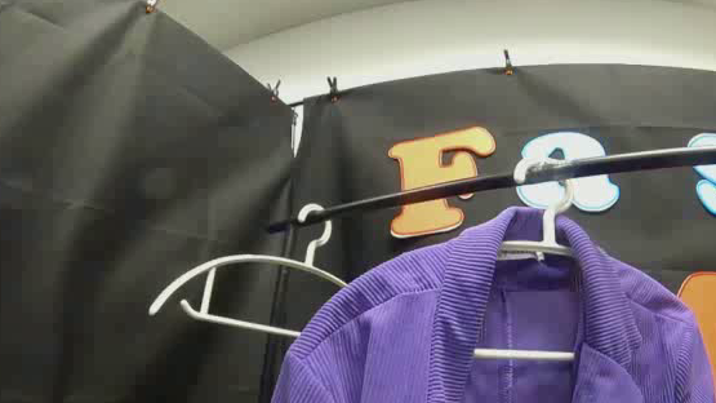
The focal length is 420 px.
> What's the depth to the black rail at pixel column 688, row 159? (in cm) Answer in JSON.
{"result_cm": 26}
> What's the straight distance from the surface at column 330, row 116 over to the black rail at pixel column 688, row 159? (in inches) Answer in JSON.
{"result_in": 45}
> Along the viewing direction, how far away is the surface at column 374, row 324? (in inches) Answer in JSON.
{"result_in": 11}
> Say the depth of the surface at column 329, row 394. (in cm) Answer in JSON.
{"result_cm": 24}
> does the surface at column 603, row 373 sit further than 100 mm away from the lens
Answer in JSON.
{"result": true}
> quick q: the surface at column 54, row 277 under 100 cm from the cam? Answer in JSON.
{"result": true}
